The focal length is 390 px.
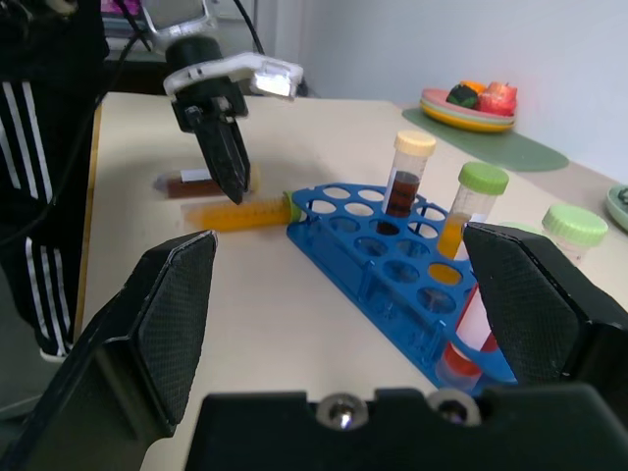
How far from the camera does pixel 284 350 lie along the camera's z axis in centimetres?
27.4

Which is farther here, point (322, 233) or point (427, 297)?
point (322, 233)

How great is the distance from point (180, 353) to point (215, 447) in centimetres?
3.5

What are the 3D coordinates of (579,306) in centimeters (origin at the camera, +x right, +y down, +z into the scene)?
(4.4, 1.2, 6.2)

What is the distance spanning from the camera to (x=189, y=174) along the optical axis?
420mm

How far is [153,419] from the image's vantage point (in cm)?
6.9

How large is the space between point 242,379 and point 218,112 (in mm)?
214

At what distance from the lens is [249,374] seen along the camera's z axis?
25.5cm

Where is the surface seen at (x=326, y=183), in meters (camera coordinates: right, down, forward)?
(0.022, -0.067, 0.498)

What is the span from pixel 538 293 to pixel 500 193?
0.232 metres

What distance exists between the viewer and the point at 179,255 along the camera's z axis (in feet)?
0.255

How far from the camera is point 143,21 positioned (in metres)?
0.318

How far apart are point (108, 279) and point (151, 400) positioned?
275 mm

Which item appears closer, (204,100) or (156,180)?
(204,100)

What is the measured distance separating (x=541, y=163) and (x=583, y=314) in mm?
721

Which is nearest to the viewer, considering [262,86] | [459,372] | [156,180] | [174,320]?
[174,320]

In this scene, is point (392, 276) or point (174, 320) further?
point (392, 276)

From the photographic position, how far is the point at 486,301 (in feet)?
0.306

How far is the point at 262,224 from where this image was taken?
1.286 feet

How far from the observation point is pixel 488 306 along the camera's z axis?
0.093 meters

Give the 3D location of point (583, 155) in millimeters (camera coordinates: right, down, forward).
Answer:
(494, -143, 692)

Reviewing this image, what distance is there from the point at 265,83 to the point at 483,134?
60.1 cm

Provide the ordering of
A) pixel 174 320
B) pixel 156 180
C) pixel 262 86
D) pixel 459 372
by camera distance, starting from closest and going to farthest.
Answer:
1. pixel 174 320
2. pixel 459 372
3. pixel 262 86
4. pixel 156 180
